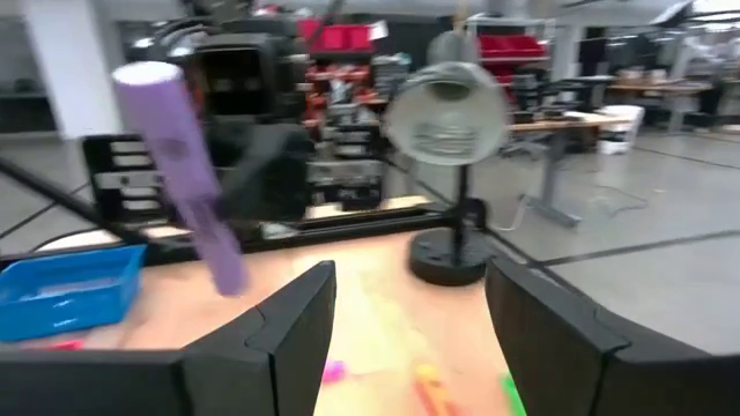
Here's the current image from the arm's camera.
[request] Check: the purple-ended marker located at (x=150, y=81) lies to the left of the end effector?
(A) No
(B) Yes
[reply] B
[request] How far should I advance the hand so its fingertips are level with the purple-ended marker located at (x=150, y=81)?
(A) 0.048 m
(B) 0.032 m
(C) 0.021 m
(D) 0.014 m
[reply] B
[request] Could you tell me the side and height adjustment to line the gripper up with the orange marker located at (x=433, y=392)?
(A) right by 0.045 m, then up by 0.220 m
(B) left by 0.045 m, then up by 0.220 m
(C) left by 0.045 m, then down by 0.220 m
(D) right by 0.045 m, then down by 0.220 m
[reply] D
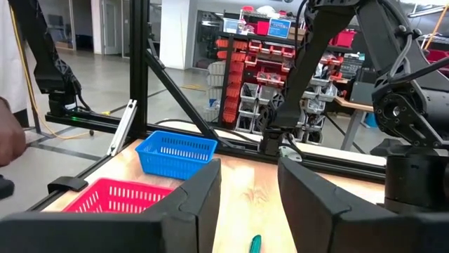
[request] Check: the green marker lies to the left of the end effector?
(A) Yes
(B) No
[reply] B
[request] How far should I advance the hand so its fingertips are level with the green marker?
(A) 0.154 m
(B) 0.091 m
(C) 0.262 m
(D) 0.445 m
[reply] A
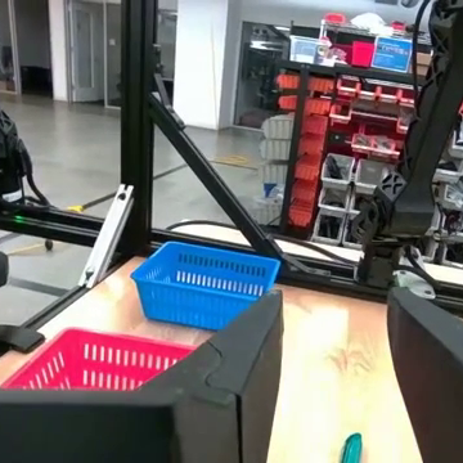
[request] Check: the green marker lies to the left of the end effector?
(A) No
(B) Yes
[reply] A
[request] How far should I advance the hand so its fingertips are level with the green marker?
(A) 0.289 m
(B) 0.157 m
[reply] B
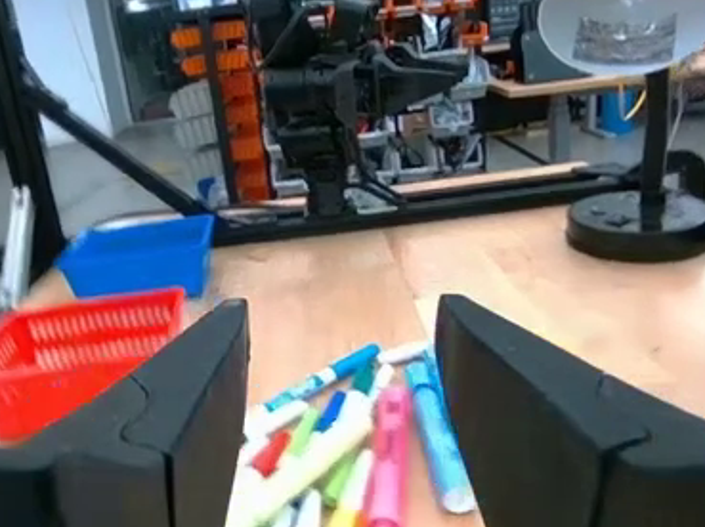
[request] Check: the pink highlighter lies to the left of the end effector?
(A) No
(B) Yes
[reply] A
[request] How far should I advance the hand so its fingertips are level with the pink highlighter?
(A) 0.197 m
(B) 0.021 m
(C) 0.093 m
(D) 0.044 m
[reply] A
